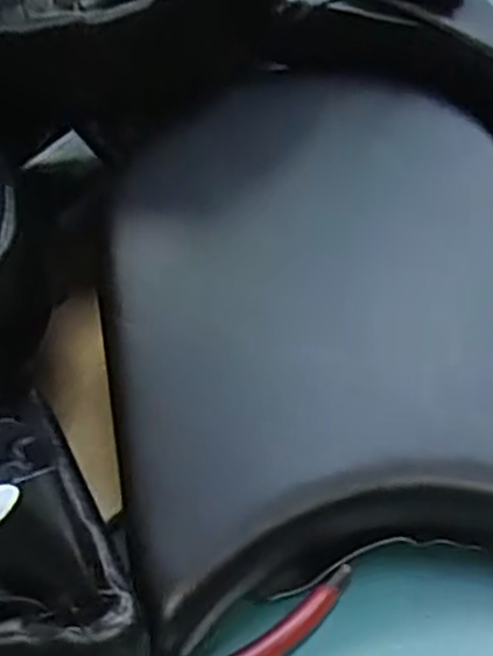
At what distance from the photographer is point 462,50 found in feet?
1.097

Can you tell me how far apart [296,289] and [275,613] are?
0.400ft

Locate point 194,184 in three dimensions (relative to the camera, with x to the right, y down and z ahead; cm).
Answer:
(-1.8, -5.4, 33.5)

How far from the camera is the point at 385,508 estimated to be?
0.278m

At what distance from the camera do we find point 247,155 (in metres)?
0.340

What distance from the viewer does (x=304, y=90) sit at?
0.350 m

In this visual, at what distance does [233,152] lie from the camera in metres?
0.341

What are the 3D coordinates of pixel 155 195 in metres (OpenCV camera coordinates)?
(-0.033, -0.049, 0.333)

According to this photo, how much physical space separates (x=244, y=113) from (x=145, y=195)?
0.055 metres

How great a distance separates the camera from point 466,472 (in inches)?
10.81

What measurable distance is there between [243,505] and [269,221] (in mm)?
111

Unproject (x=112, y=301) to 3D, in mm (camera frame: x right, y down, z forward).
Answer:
(-48, -8, 317)

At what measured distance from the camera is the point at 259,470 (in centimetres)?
28.7

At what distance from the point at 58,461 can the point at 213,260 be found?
0.308 feet

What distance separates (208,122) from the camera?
352mm

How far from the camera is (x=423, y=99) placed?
0.341m

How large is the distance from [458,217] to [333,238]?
49 millimetres
